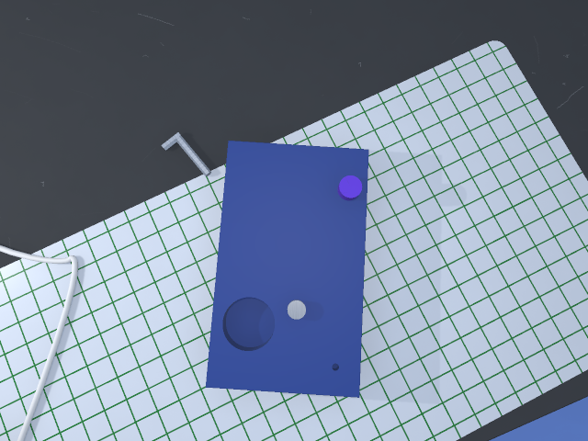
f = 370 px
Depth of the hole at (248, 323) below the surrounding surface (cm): 1.5
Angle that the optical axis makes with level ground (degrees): 82
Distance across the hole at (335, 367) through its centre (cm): 0.6
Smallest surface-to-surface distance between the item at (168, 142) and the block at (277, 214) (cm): 1.9
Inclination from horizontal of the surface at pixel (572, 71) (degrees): 0
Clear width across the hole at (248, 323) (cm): 4.2
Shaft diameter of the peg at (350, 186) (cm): 1.9
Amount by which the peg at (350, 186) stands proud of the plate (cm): 1.1
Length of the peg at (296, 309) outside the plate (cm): 0.7
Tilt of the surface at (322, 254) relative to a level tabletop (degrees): 0
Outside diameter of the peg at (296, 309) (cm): 1.5
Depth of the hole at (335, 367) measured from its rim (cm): 0.6
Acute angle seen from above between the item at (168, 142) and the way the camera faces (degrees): 42
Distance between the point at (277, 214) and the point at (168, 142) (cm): 12.8
